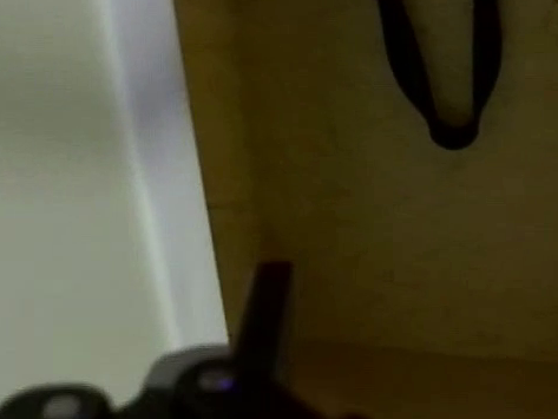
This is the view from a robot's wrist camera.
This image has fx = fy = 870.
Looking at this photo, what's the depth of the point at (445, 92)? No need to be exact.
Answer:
approx. 38 centimetres
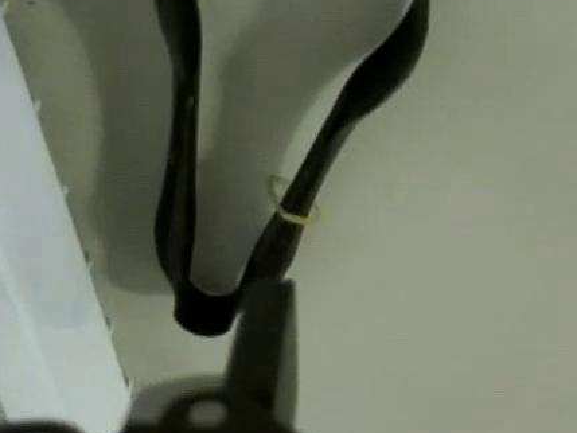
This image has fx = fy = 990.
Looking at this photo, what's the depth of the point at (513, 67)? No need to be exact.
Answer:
approx. 28 centimetres
